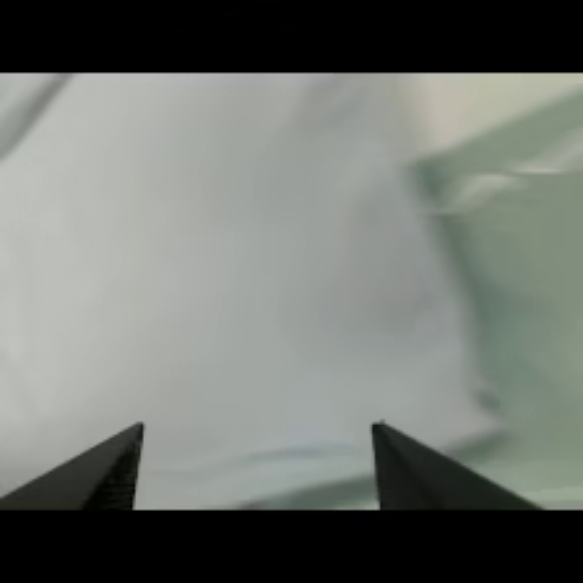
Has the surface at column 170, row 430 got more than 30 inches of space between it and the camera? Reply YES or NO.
NO.
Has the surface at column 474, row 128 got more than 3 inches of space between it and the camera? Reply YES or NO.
YES.
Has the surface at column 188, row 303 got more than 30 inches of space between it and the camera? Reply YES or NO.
NO.
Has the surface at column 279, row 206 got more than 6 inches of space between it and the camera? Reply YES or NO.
YES.
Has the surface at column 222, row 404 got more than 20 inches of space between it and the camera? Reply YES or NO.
NO.
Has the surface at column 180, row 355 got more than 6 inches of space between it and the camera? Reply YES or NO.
YES.
